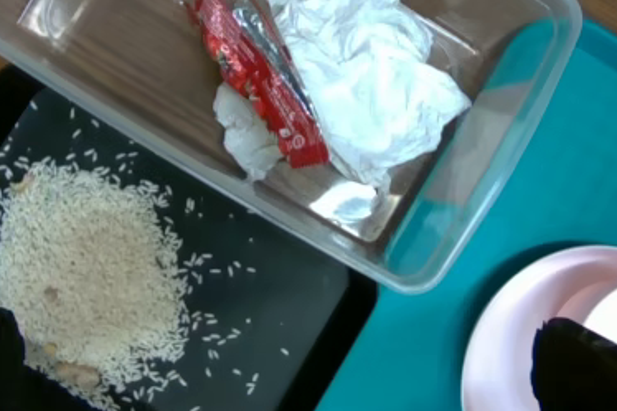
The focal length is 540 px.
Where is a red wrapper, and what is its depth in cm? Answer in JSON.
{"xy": [264, 75], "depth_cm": 32.3}
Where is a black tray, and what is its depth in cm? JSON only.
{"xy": [279, 322], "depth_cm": 36.0}
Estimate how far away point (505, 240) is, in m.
0.37
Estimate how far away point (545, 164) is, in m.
0.38
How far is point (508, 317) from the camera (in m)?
0.37
